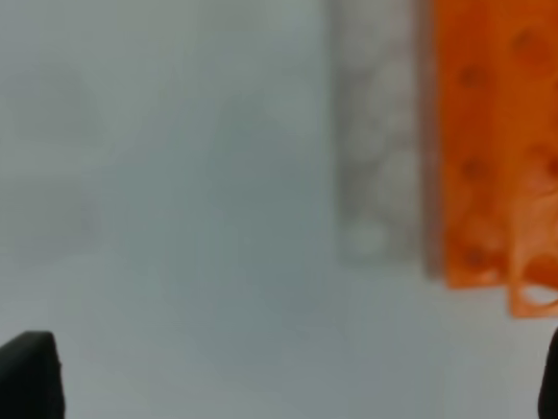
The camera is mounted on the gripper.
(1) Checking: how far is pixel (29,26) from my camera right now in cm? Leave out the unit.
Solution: 23.9
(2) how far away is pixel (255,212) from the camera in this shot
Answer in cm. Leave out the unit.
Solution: 25.1
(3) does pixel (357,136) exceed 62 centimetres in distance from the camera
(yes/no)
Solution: no
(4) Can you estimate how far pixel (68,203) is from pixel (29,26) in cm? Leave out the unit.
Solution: 6.7
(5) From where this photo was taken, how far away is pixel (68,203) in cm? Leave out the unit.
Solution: 24.3
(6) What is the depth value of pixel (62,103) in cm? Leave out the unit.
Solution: 24.1
